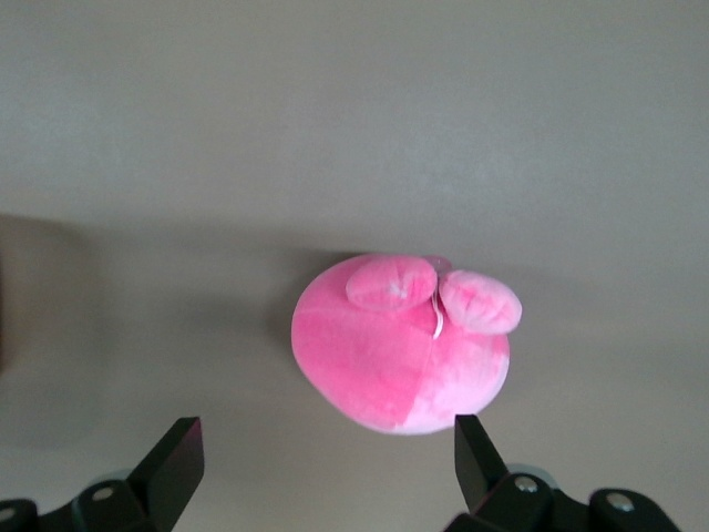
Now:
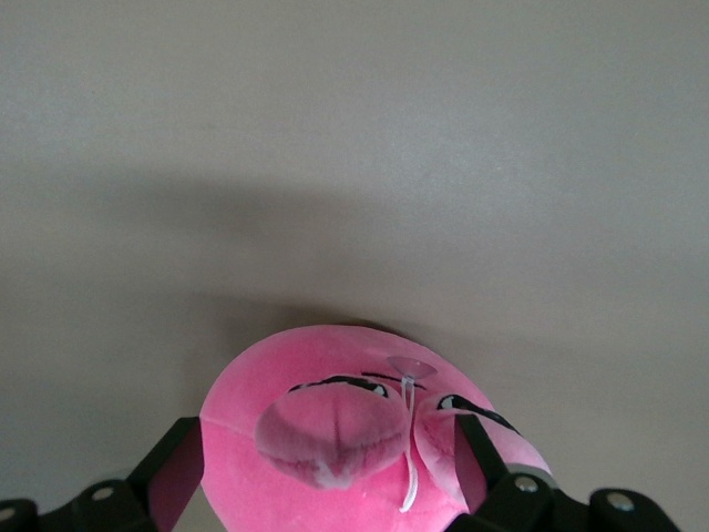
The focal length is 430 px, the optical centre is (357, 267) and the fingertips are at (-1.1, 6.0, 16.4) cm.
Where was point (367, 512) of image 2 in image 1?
[413, 339]
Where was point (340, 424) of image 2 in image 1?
[399, 266]
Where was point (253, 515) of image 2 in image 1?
[341, 356]
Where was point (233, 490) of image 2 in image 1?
[327, 344]
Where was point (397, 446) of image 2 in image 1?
[429, 283]
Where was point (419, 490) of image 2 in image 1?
[447, 327]
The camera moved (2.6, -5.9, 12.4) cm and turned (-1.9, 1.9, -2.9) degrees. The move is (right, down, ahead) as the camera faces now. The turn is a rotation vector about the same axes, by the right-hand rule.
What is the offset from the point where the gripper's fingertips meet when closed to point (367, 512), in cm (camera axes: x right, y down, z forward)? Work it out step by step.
In image 1: (413, 339)
Lens distortion: small
Corrected for the turn = (413, 339) rotated by (1.9, -1.9, 2.9) degrees = (395, 327)
Parallax in y = 327 - 512 = -185 px
Pixels from centre = 327 - 267 = 60 px
Depth = (focal length * move down - pixels from centre * move ahead) / parallax = (430 * (-5.9) - 60 * 12.4) / (-185) = (-2537 - 744) / (-185) = -3281 / (-185) = 17.7 cm
Right of the camera = (x - centre x) * depth / focal length = (367 - 357) * 17.7 / 430 = 0.4 cm
Down from the camera = (y - centre y) * depth / focal length = (512 - 267) * 17.7 / 430 = 10.1 cm
From the fingertips = (right, down, depth) - fingertips = (0.4, 10.1, 17.7) - (-1.1, 6.0, 16.4) = (1.5, 4.1, 1.3) cm
Between the fingers? no
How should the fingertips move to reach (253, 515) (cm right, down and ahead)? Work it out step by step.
In image 1: (341, 356)
Lens distortion: small
Corrected for the turn = (341, 356) rotated by (1.9, -1.9, 2.9) degrees = (323, 340)
Parallax in y = 340 - 515 = -175 px
Pixels from centre = 340 - 267 = 73 px
Depth = (focal length * move down - pixels from centre * move ahead) / parallax = (430 * (-5.9) - 73 * 12.4) / (-175) = (-2537 - 905.2) / (-175) = -3442.2 / (-175) = 19.7 cm
Right of the camera = (x - centre x) * depth / focal length = (253 - 357) * 19.7 / 430 = -4.8 cm
Down from the camera = (y - centre y) * depth / focal length = (515 - 267) * 19.7 / 430 = 11.4 cm
From the fingertips = (right, down, depth) - fingertips = (-4.8, 11.4, 19.7) - (-1.1, 6.0, 16.4) = (-3.7, 5.4, 3.3) cm
Between the fingers? no
